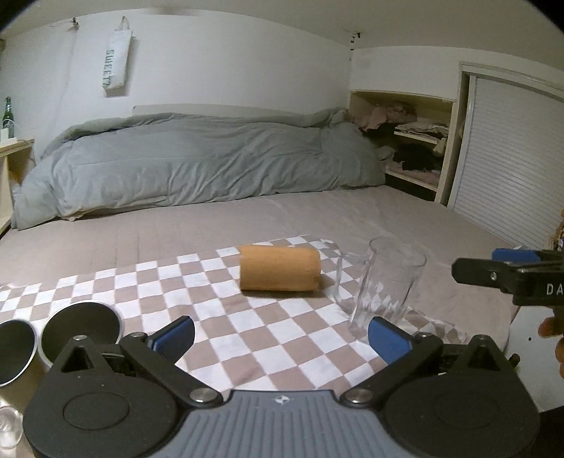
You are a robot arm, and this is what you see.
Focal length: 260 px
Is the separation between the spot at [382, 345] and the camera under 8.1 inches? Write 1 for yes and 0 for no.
1
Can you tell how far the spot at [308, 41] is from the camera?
about 122.0 centimetres
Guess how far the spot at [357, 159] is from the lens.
about 134.9 centimetres
